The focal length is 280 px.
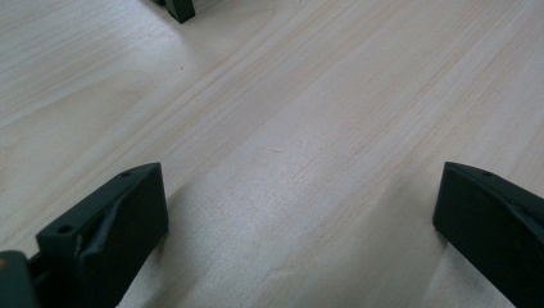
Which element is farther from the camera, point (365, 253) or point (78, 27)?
point (78, 27)

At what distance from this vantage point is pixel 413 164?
0.444 feet

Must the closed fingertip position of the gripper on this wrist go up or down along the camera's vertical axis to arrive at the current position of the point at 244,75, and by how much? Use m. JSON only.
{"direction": "up", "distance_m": 0.054}

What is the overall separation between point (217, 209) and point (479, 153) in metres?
0.13

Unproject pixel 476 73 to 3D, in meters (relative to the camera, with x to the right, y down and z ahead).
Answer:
(0.118, -0.046, 0.159)

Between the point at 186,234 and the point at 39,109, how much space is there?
0.12m

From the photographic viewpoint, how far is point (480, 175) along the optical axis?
81mm

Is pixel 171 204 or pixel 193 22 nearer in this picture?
pixel 171 204

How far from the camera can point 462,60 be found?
0.16m

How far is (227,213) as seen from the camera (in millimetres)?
128

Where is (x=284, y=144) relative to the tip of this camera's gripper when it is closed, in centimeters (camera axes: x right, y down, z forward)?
(-0.3, -1.3, 2.9)

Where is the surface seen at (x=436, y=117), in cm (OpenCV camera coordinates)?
(8.7, -2.0, 14.7)

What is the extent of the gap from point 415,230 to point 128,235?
10.9cm

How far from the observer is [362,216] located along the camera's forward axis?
0.12 meters

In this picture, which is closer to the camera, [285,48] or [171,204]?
[171,204]

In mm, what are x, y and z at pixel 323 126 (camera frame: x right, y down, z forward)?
(27, -15, 147)

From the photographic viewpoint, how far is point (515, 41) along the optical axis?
6.69 inches

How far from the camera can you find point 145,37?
0.18 meters

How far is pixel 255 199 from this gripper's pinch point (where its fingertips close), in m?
0.03

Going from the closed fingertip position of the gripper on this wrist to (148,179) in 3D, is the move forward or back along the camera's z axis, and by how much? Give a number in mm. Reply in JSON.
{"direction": "back", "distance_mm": 30}

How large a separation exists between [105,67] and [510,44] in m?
0.25

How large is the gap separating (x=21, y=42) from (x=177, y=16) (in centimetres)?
10.6

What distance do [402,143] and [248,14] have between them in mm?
130

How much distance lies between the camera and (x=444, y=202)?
3.58 inches

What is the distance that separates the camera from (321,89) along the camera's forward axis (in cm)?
15.8
